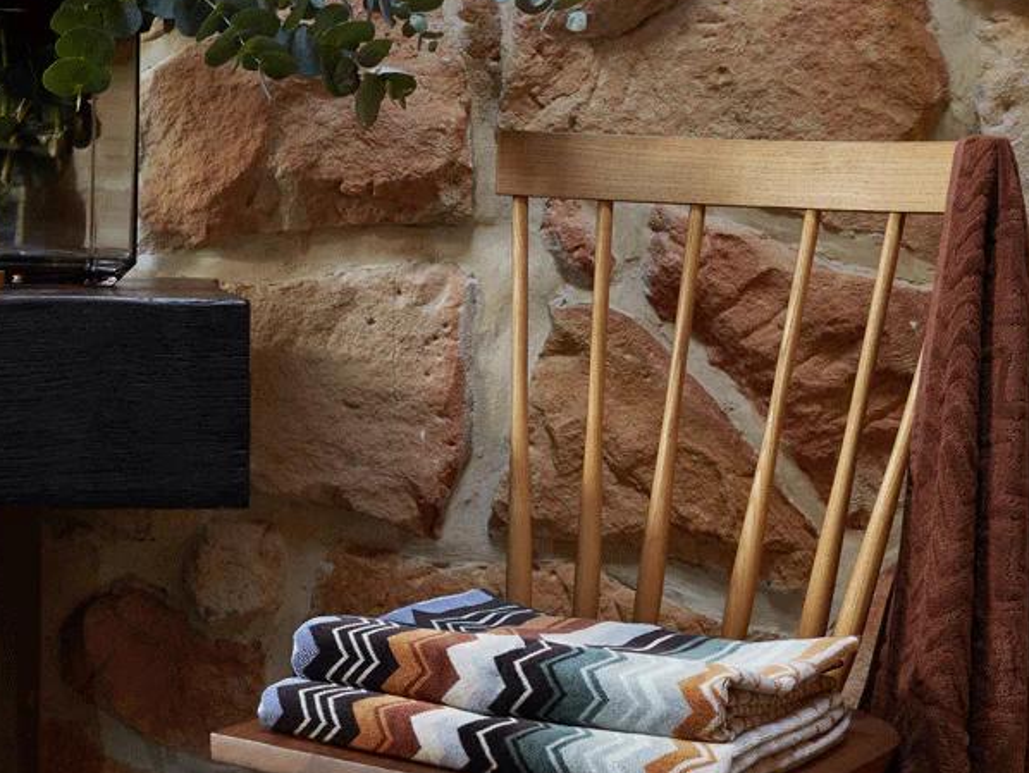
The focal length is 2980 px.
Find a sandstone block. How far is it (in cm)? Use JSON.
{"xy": [763, 50], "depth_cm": 229.2}
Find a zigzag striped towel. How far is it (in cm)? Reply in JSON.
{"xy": [553, 744], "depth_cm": 179.0}
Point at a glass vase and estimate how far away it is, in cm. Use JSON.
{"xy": [33, 152], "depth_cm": 203.9}
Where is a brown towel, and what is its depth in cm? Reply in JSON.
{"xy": [976, 725], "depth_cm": 194.5}
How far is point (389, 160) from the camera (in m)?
2.311
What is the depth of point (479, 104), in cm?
231.9
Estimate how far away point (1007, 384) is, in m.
1.937
